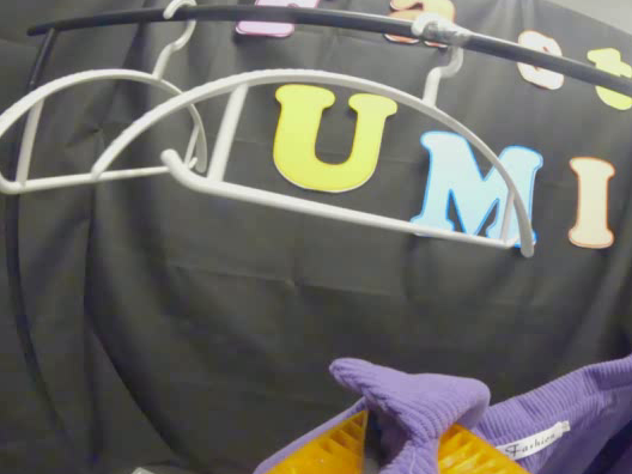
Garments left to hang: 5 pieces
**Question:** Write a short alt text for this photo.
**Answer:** White hangers on a dark rail in front of a black backdrop with colorful letters, with a purple ribbed garment below.

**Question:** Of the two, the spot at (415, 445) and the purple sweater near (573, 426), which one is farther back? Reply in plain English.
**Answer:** Looking at the spot at (415, 445) and the purple sweater near (573, 426), the one further back is the purple sweater near (573, 426).

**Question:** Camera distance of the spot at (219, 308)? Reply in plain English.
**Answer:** The z-distance from the camera to the spot at (219, 308) is 1.035m.

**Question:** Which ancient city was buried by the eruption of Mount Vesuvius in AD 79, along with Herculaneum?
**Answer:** Pompeii

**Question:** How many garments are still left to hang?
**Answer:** There are 5 pieces left to hang.

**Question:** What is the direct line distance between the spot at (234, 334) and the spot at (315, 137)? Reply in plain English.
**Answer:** In the real scene, the spot at (234, 334) and the spot at (315, 137) are separated by 0.670m, point to point.

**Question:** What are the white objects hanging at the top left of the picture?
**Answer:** Clothes hangers

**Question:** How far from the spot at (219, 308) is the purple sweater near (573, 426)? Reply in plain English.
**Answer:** Going straight from the purple sweater near (573, 426) to the spot at (219, 308) covers 0.991m.

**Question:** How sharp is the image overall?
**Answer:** Slightly soft and grainy

